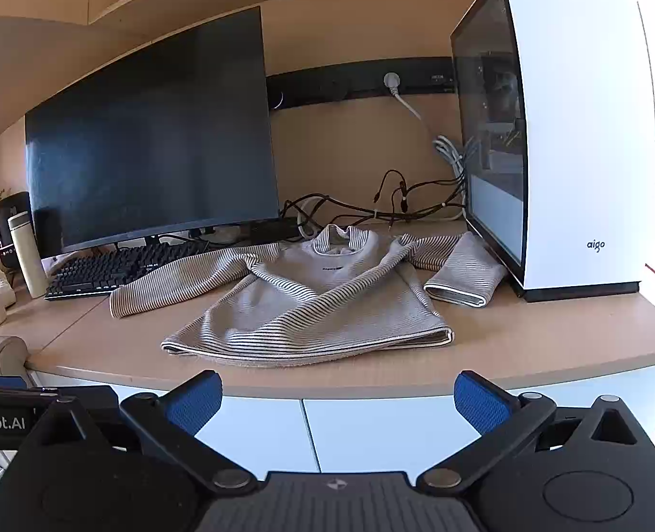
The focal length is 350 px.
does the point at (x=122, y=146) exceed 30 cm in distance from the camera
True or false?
true

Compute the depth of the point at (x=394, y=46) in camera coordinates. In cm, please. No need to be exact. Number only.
73

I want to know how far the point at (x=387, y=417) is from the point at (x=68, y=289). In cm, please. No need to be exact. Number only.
76

